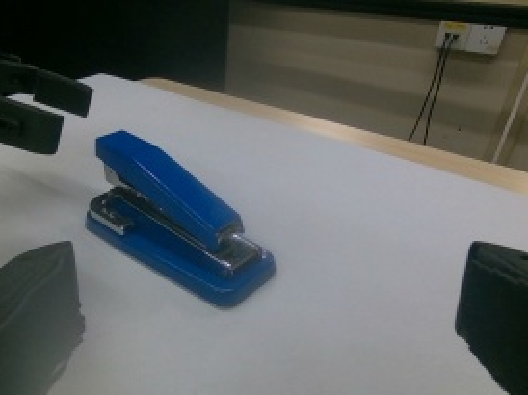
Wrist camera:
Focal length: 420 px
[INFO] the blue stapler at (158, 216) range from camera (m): 0.255
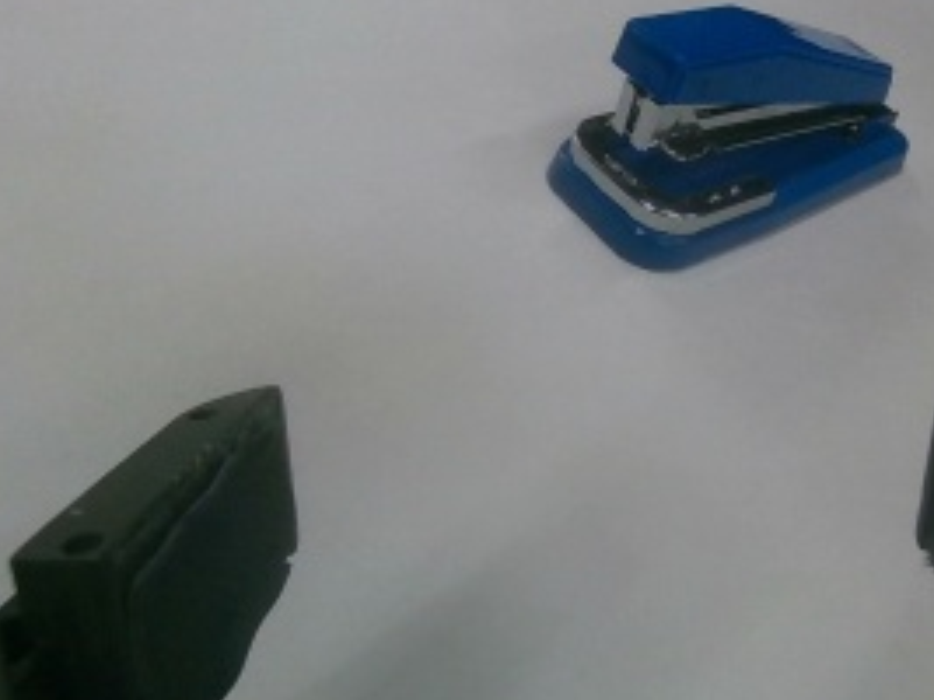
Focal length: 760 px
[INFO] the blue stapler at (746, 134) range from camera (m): 0.230
